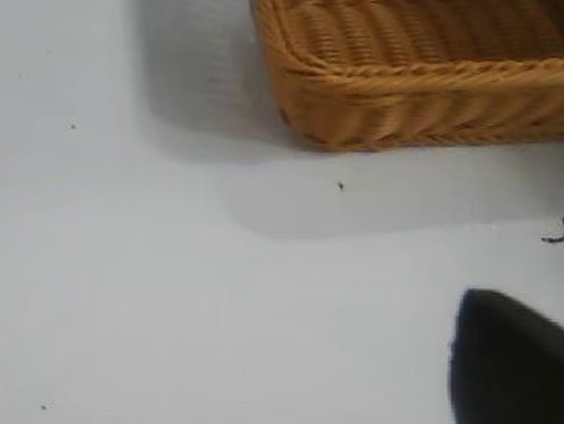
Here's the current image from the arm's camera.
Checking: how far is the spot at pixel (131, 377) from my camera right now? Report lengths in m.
0.381 m.
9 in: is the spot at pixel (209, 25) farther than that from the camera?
Yes.
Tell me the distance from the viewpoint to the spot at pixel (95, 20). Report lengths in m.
0.532 m.
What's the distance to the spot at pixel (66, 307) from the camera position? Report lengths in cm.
39.8 cm.
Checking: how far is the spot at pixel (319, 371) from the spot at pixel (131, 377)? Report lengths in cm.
9.3 cm.
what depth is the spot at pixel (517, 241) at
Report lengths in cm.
46.5 cm.
